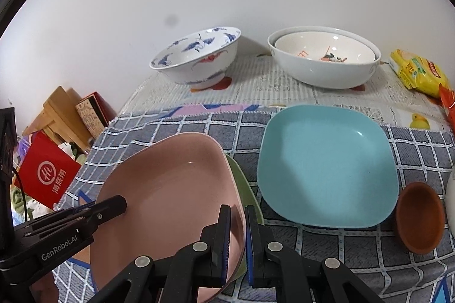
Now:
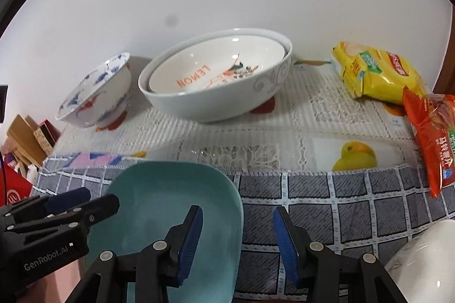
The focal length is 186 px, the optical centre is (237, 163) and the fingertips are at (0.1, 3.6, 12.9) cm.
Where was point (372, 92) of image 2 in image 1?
[420, 86]
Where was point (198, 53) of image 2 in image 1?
[305, 38]
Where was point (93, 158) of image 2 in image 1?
[213, 108]
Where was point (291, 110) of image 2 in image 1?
[375, 91]
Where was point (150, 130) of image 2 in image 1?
[272, 90]
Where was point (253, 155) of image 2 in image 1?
[368, 113]
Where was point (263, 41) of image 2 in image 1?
[355, 43]
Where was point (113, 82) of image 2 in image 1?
[232, 46]
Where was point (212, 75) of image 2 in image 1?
[313, 59]
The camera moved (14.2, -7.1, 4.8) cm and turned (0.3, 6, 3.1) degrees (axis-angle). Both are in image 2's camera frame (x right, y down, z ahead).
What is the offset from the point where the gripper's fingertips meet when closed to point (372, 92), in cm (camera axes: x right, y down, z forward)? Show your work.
Same point in image 1: (420, 86)
Lens distortion: too large to triangulate
Estimated depth ≈ 17.9 cm
Right of the camera ≈ 17.4 cm
Down from the camera ≈ -9.1 cm
From the fingertips = (right, down, depth) - fingertips = (17.4, -9.1, 17.9) - (0.1, 3.6, 12.9) = (17.3, -12.7, 5.0) cm
Between the fingers? no
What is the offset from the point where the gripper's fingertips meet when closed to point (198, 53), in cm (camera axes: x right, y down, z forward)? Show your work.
Same point in image 1: (305, 38)
Lens distortion: too large to triangulate
Estimated depth ≈ 25.8 cm
Right of the camera ≈ -6.2 cm
Down from the camera ≈ -17.9 cm
From the fingertips = (right, down, depth) - fingertips = (-6.2, -17.9, 25.8) - (0.1, 3.6, 12.9) = (-6.3, -21.5, 12.9) cm
Between the fingers? no
